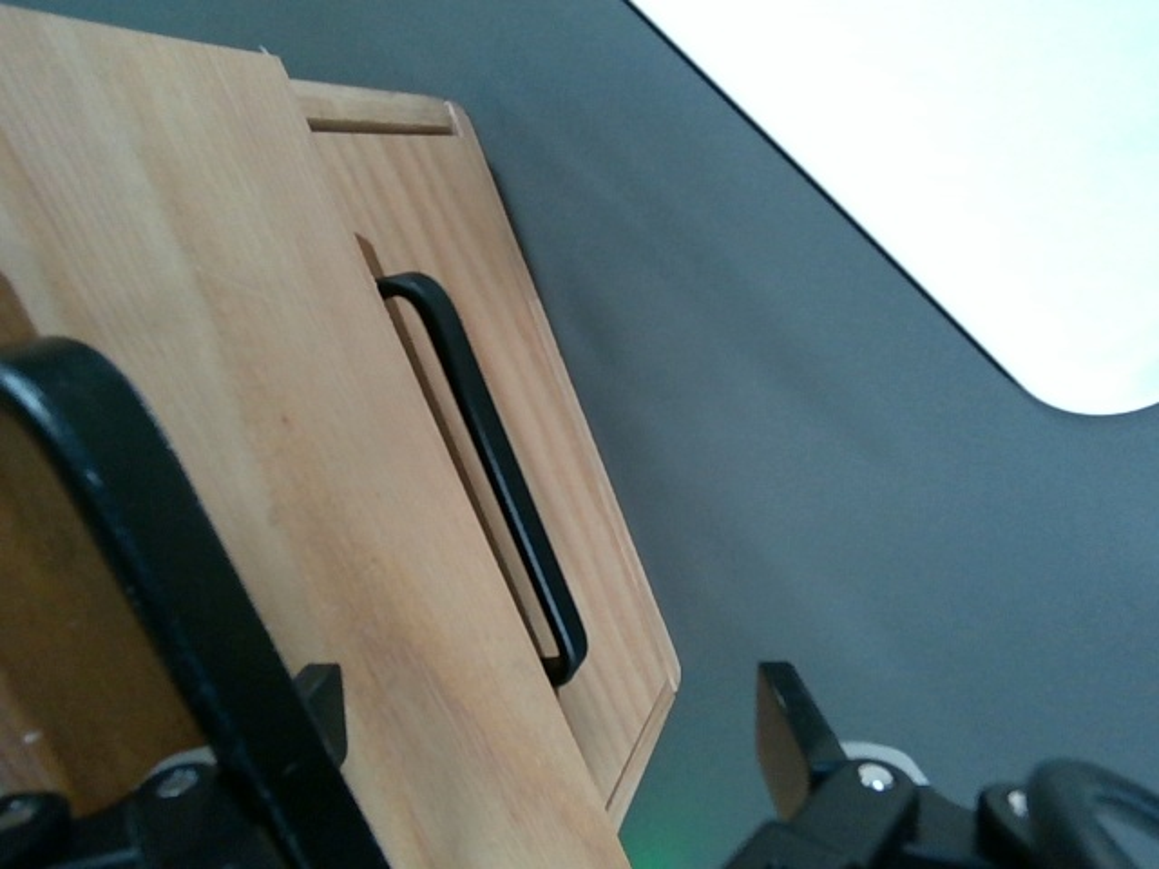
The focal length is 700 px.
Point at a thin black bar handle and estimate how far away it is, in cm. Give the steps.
Location: (421, 290)
Edge pixels: (406, 273), (578, 666)
Span in pixels = √((578 - 406)² + (666 - 273)²) = 429 px
True span ≈ 15.9 cm
Distance from the camera = focal length · true span / span in pixels = 700 · 15.9 / 429 = 25.9 cm
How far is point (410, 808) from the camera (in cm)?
16.3
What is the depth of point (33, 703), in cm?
11.8
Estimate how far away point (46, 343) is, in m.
0.082
